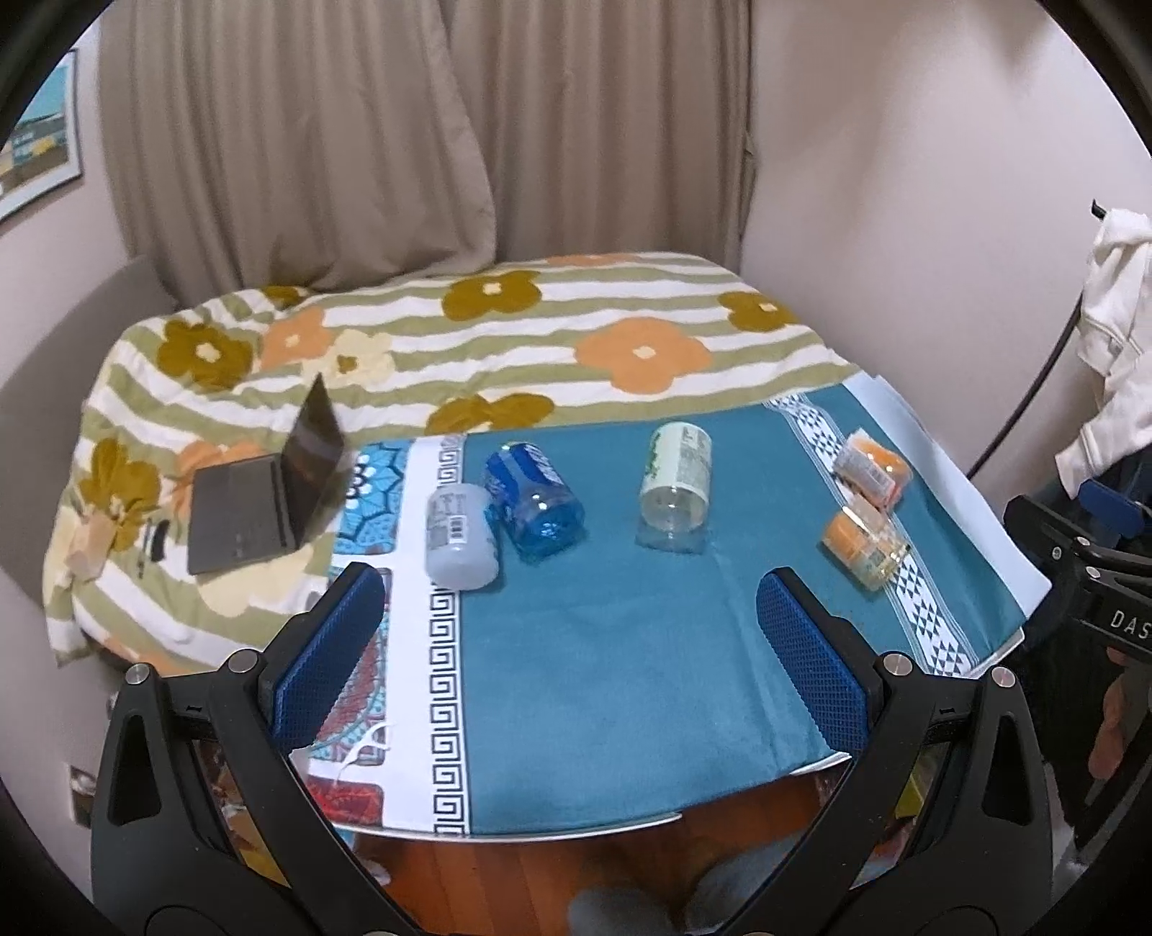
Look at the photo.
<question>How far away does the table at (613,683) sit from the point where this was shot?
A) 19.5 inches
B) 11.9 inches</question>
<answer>B</answer>
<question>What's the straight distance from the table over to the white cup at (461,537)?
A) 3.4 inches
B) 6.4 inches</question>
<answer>B</answer>
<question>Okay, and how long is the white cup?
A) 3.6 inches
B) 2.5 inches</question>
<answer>A</answer>
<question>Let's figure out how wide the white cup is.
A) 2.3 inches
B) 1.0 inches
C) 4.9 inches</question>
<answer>A</answer>
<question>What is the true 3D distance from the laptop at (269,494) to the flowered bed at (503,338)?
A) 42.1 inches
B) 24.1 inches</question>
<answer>B</answer>
